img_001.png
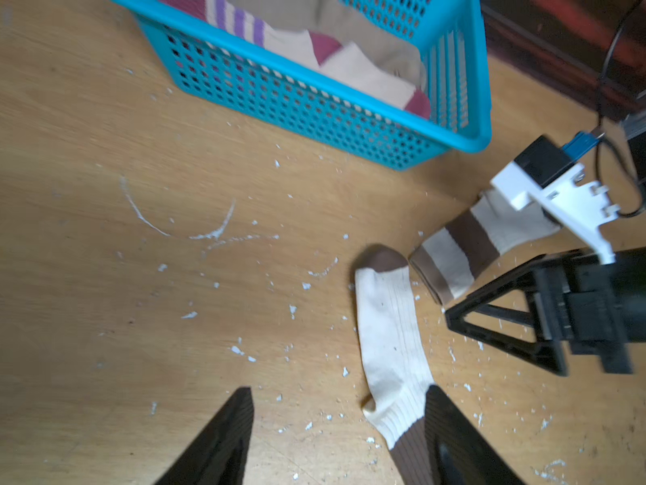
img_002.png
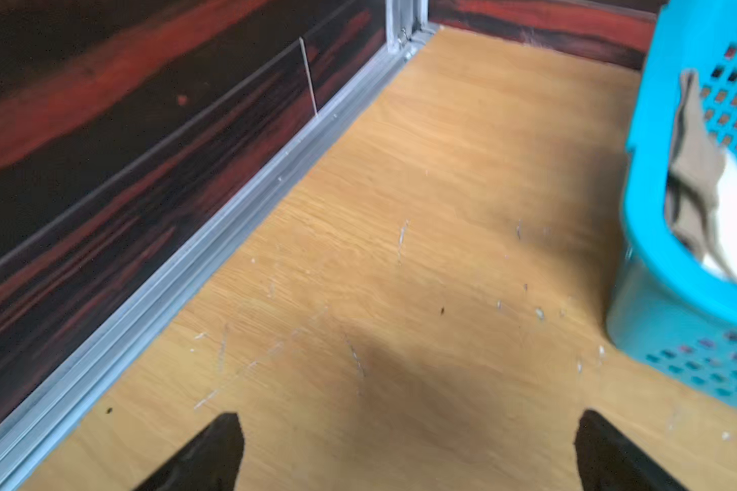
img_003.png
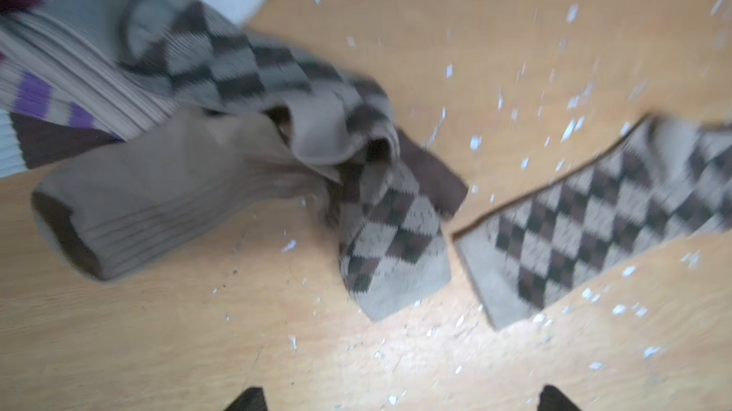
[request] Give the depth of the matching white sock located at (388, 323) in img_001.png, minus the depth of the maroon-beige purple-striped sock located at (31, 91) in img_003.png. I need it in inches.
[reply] 4.6
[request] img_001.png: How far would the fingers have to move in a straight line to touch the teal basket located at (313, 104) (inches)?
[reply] 9.2
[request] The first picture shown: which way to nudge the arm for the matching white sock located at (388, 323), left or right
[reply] right
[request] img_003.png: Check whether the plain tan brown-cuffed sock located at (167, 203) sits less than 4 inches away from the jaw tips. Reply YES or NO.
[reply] NO
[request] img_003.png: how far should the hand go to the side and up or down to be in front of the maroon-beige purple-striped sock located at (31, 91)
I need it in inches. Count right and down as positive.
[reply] (-7.9, -2.8)
